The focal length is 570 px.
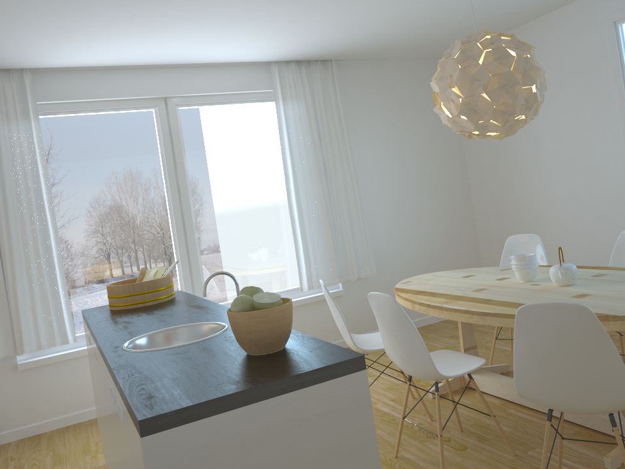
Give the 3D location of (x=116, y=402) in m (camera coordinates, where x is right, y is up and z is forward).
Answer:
(-0.63, -0.54, 1.89)

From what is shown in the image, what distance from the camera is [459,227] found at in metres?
6.01

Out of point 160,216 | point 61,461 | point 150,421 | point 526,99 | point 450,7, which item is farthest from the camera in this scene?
point 160,216

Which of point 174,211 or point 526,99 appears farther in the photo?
point 174,211

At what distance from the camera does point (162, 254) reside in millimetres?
4815

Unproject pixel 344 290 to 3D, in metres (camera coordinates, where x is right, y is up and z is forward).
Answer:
(0.30, -0.52, 5.37)

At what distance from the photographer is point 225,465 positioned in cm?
142

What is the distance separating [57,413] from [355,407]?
3.59m

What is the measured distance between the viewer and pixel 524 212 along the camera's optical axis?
17.9ft

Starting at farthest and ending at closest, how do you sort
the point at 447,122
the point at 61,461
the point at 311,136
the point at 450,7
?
the point at 311,136 → the point at 450,7 → the point at 61,461 → the point at 447,122

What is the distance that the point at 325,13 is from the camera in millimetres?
3962

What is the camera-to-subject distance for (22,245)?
4.22 metres

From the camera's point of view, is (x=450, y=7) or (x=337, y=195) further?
(x=337, y=195)

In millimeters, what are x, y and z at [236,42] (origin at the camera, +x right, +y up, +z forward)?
(-586, 1487, 4327)

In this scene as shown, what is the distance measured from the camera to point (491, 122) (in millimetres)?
3062

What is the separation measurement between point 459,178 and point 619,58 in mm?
2076

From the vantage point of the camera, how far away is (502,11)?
4.53m

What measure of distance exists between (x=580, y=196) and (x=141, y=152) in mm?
3742

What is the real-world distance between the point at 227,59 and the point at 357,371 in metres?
3.80

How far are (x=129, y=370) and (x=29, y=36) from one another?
8.95 feet

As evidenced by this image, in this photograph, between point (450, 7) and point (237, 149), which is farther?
point (237, 149)

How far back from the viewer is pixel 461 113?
3.09 metres

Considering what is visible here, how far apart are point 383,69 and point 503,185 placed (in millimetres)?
1672
